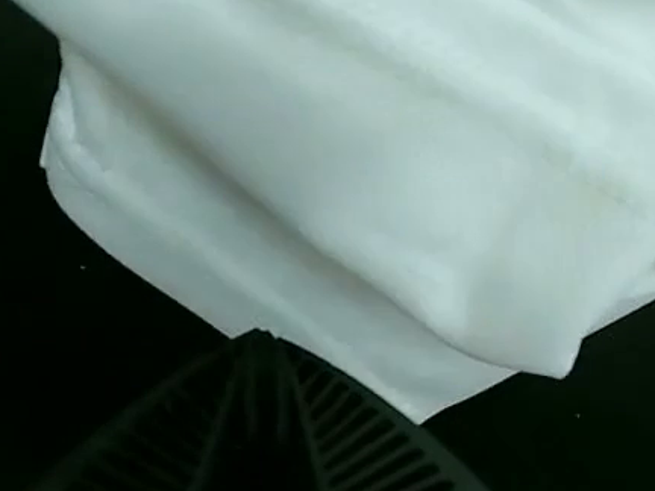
Operator: Need to know if the spot at (414, 84) is further from the camera than the spot at (422, 447).
Robot: yes
Operator: Need to know if the spot at (323, 47) is further from the camera than the spot at (652, 320).
Robot: no
Operator: What's the distance from my viewpoint to the spot at (276, 76) (cm)?
Robot: 12.4
Operator: How much is the distance from the spot at (478, 5) to the spot at (422, 447) (cm)?
Robot: 7.3
Operator: distance the spot at (297, 108) and the spot at (323, 47)
(Unit: cm)
Robot: 1.2
Operator: how far away is the spot at (478, 5) from the camera in this shot
(Unit: cm)
Robot: 11.6
Operator: Taking 28 cm as the threshold, is the spot at (297, 108) beyond it from the camera?
Robot: no
